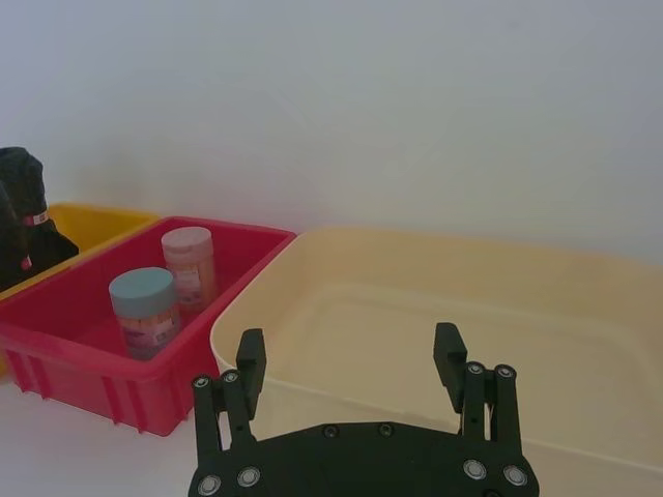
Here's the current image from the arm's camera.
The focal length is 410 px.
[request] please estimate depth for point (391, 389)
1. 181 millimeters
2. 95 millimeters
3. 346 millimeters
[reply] 3.
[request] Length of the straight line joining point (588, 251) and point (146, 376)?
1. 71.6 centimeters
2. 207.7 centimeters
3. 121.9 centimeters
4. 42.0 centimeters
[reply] 4.
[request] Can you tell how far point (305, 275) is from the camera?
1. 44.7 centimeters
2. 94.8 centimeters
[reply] 1.
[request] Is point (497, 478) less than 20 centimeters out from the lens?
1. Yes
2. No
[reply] 1.
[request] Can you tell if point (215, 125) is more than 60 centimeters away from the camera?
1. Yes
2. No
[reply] 2.
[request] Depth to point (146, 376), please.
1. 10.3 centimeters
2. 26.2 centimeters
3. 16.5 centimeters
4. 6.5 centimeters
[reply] 2.
